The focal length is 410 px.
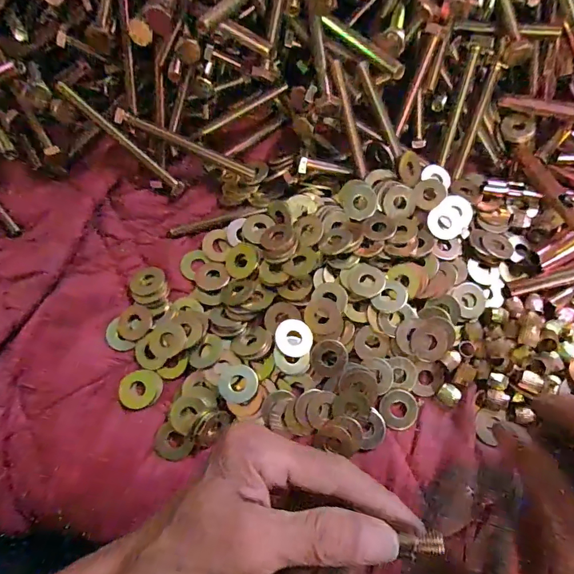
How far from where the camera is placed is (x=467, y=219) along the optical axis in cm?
29.2

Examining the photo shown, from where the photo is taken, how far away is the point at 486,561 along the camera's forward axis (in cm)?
22.4

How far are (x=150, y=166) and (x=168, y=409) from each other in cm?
17.8

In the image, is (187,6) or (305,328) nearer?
(305,328)

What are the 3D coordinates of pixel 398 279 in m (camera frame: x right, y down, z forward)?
(0.076, -0.004, 0.275)

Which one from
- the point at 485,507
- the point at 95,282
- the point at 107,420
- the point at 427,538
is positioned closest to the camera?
the point at 427,538

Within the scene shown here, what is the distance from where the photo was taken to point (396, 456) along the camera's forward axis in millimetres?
248

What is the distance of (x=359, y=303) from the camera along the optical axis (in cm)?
27.6

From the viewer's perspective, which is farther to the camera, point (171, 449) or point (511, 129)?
point (511, 129)

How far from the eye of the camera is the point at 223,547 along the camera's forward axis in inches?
6.39

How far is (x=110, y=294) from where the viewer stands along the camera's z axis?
0.971 ft

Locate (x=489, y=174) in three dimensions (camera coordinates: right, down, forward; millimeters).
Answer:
(159, -87, 319)

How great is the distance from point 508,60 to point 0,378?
15.61 inches

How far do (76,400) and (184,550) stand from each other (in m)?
0.147

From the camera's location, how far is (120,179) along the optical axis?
33.3 centimetres

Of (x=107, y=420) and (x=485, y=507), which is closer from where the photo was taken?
(x=485, y=507)

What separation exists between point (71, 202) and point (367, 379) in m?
0.254

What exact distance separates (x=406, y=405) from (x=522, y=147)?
0.706 feet

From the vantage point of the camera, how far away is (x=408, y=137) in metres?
0.325

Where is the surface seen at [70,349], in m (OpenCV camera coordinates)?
(-0.142, 0.043, 0.283)

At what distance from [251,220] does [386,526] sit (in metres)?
0.219

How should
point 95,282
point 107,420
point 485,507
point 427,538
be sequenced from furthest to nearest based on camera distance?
1. point 95,282
2. point 107,420
3. point 485,507
4. point 427,538

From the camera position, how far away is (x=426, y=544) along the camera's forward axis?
17.7 centimetres
